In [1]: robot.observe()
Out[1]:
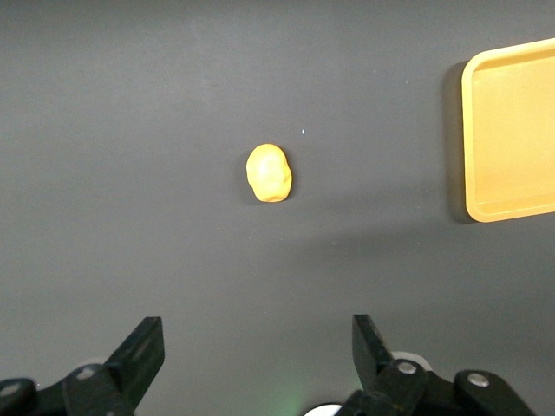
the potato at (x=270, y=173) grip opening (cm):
7
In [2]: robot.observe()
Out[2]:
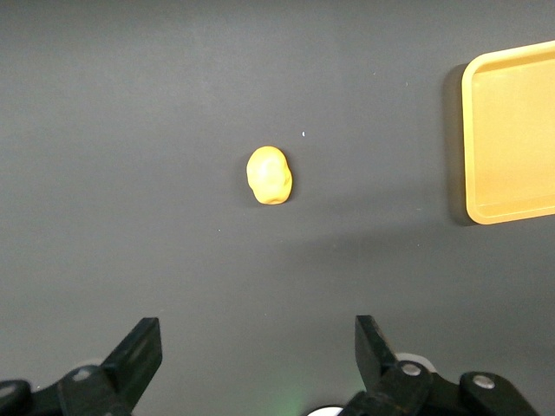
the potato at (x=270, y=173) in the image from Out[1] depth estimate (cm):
51
